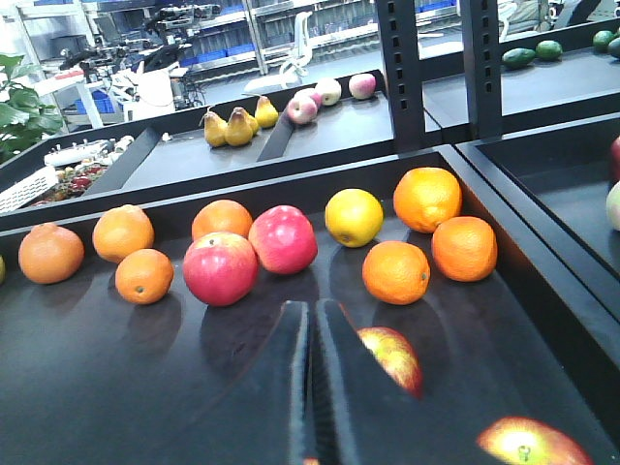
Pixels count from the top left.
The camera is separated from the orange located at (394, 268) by 522 millimetres.
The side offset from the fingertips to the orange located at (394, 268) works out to 98 millimetres right.
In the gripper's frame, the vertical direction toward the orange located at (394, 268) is down.
